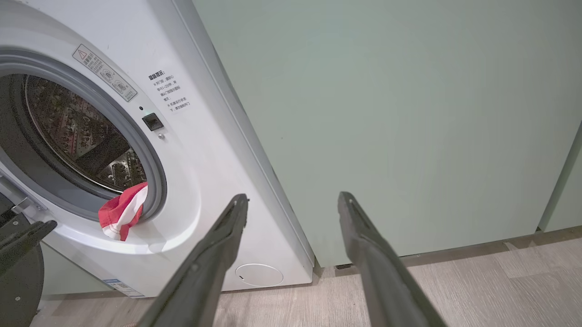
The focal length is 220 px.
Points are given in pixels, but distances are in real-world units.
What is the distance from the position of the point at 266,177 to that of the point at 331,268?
1.145 feet

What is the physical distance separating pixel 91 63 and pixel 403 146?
41.1 cm

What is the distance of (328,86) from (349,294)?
0.458 m

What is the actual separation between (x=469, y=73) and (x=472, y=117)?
5.7 cm

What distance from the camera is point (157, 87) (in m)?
0.258

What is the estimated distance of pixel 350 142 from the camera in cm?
29.5

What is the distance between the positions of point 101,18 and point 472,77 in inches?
15.86

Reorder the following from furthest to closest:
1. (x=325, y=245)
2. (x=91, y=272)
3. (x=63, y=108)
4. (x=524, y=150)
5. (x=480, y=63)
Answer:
(x=91, y=272)
(x=63, y=108)
(x=325, y=245)
(x=524, y=150)
(x=480, y=63)

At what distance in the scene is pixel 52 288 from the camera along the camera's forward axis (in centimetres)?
70.4

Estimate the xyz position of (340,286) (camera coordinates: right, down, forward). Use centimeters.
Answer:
(11.5, 28.8, 51.2)

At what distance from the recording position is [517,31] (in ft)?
0.695

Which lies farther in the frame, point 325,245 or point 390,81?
point 325,245

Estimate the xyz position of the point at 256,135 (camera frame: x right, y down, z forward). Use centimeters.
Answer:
(-4.9, -3.9, 31.8)

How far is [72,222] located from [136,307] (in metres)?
0.364

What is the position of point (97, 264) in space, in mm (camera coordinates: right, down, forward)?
(-491, 258, 543)

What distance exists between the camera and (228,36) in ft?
0.750

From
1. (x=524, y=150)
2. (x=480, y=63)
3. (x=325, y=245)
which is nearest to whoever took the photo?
(x=480, y=63)

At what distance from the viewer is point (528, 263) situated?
421 mm

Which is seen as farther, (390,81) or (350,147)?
(350,147)

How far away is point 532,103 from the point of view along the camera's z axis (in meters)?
0.252

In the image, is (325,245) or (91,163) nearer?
(325,245)

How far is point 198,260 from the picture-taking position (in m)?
0.068

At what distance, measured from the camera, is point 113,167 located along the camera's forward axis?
564 millimetres
